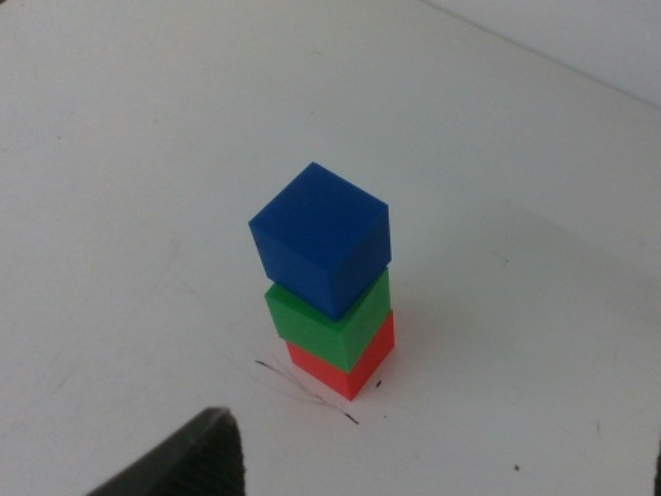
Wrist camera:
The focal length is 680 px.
fingertips → the blue cube located at (x=319, y=227): 237 millimeters.
fingertips → the green cube located at (x=336, y=341): 267 millimeters.
